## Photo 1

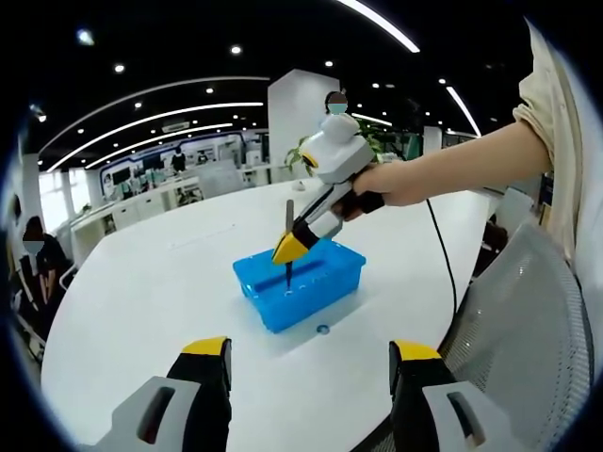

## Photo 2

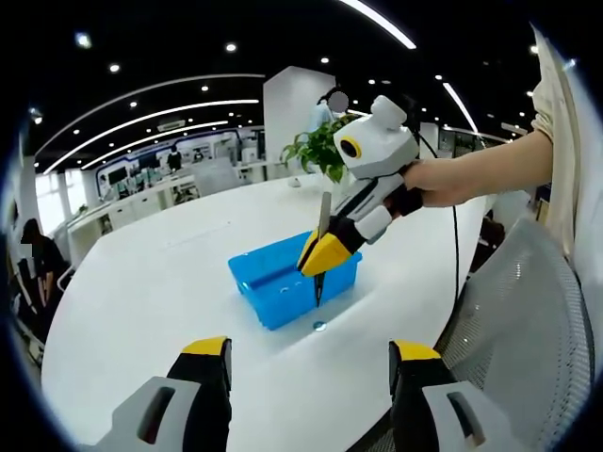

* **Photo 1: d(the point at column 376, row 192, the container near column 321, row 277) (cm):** 13
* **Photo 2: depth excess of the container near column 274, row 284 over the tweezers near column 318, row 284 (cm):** 10
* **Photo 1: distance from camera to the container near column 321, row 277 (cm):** 24
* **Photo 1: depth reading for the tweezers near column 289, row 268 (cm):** 26
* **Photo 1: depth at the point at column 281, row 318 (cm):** 23
